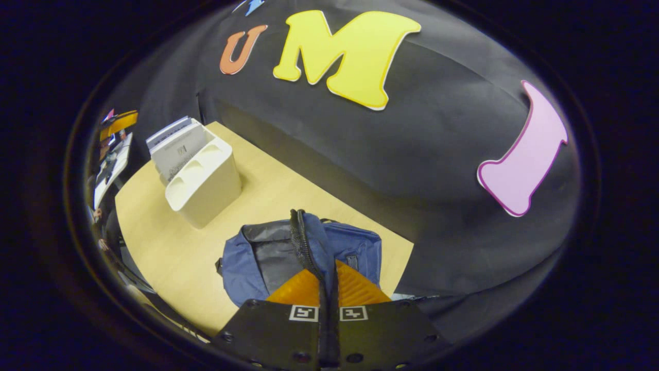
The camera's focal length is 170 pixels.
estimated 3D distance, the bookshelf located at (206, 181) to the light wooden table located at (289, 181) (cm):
29.9
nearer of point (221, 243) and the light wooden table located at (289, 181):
point (221, 243)
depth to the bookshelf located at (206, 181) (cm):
33.1
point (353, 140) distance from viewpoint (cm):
36.2
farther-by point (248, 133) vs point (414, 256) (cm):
11.5
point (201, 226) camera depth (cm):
40.9
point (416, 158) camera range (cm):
30.4
